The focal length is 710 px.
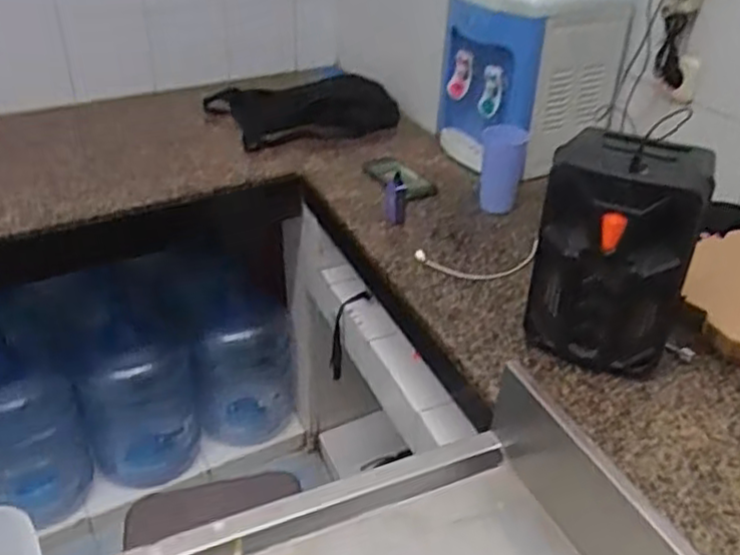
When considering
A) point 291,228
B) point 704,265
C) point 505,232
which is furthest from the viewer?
point 291,228

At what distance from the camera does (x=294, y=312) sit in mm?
1699

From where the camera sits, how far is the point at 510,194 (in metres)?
1.316

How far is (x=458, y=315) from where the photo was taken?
1.043 metres

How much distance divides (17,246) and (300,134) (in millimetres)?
674

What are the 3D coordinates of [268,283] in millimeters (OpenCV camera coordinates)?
(-239, 13, 1663)

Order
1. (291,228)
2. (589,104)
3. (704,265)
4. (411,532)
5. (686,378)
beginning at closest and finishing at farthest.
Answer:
(411,532), (686,378), (704,265), (589,104), (291,228)

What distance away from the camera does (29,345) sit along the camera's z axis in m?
1.616

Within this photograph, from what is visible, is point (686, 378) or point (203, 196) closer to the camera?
point (686, 378)

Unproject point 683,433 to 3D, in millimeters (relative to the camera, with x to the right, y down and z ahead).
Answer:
(374, 186, 844)

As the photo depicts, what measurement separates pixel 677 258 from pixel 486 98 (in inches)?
25.51

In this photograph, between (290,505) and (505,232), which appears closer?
(290,505)

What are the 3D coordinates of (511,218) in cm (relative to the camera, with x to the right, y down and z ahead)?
(25.6, -10.6, 127.4)

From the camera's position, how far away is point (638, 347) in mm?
898

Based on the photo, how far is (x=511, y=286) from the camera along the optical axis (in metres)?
1.091

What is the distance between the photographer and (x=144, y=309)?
168.1 centimetres

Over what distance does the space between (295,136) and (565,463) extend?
1.051 meters

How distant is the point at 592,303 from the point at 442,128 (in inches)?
30.95

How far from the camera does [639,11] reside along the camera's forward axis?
4.041 feet

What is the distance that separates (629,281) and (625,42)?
0.618m

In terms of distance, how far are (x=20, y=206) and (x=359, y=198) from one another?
0.643 m

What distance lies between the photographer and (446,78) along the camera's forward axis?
1515 millimetres

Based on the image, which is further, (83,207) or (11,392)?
(11,392)
